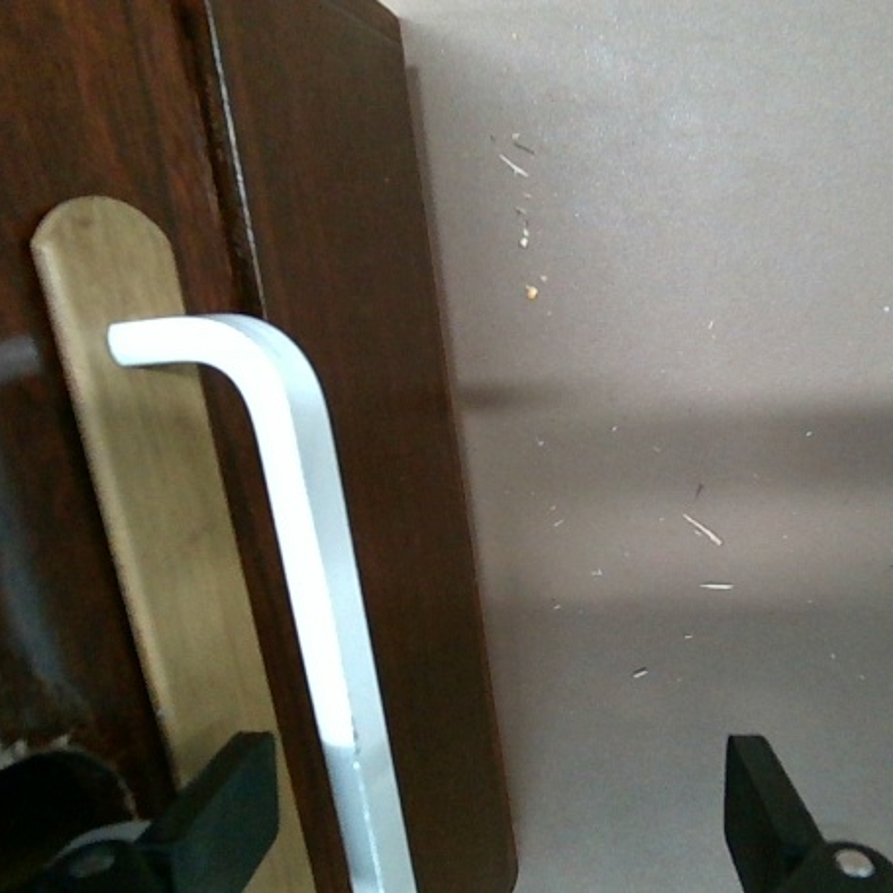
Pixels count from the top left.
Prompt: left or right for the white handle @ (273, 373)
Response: Left.

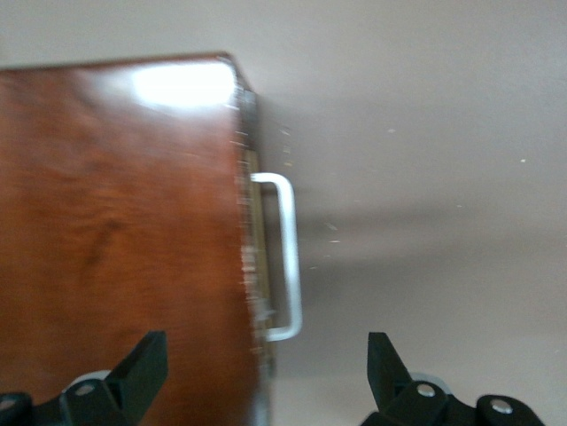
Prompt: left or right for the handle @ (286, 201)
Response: Right.

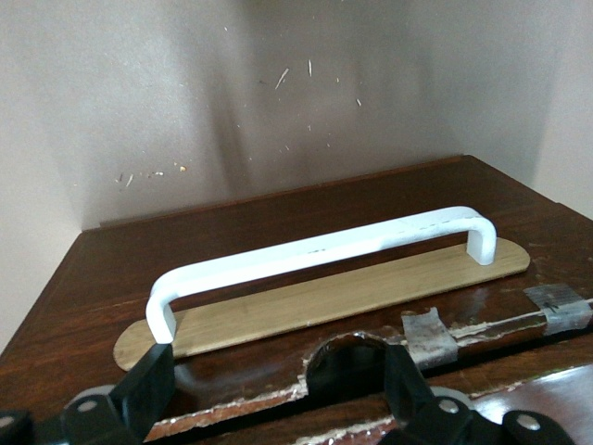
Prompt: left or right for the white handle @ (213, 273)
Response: Left.

